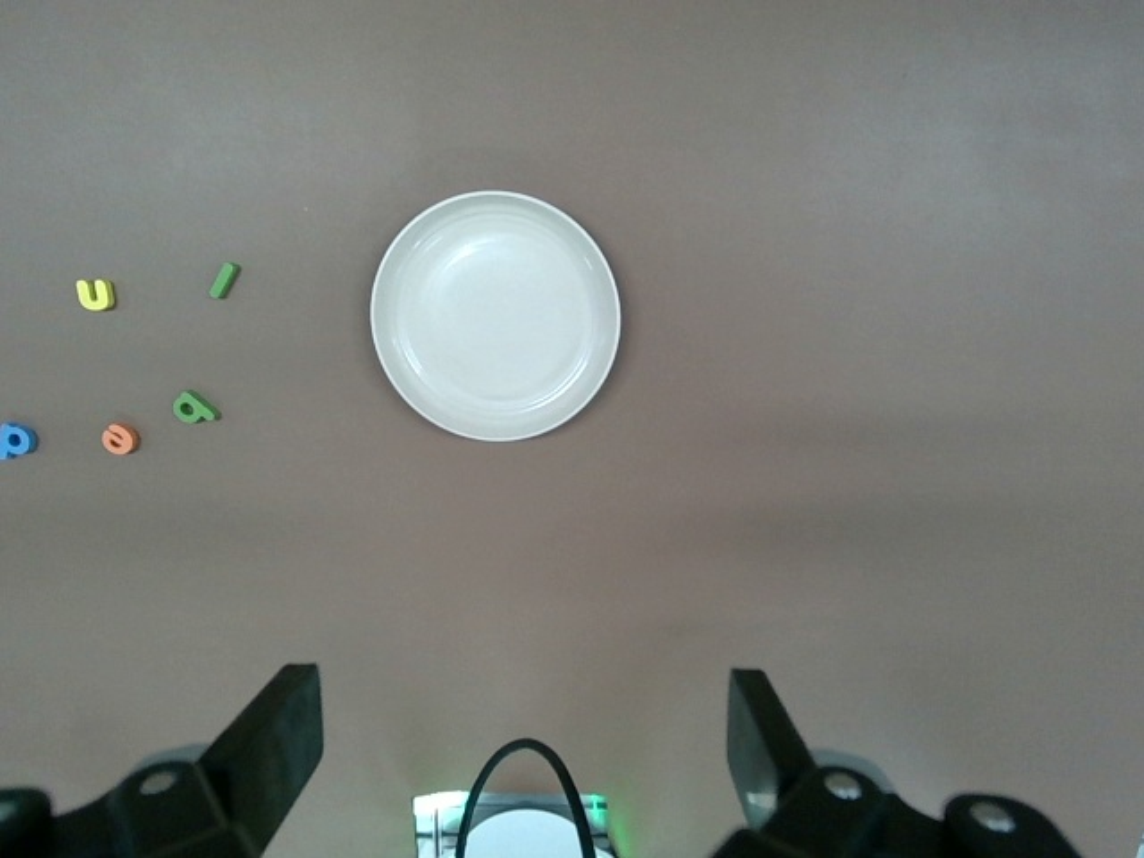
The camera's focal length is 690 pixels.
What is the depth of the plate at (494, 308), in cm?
54.9
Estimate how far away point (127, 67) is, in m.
0.522
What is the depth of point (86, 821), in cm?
10.3
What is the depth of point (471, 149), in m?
0.542
